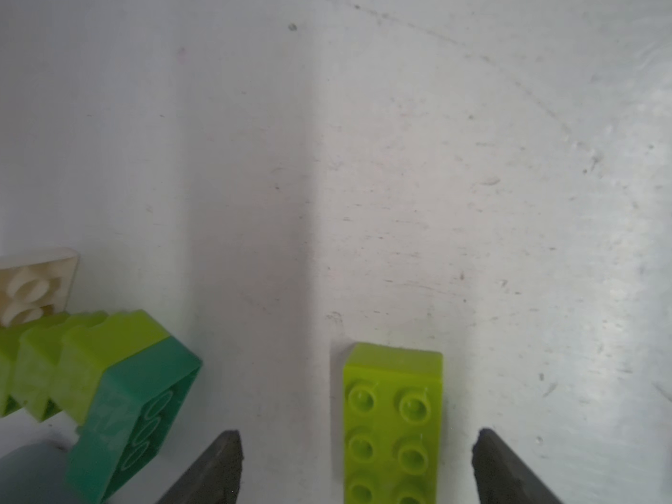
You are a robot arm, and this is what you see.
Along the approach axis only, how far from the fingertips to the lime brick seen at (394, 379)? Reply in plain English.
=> The lime brick seen at (394, 379) lies ahead of the gripper tips, along the gripper axis, by 0.3 in.
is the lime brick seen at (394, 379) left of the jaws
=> No
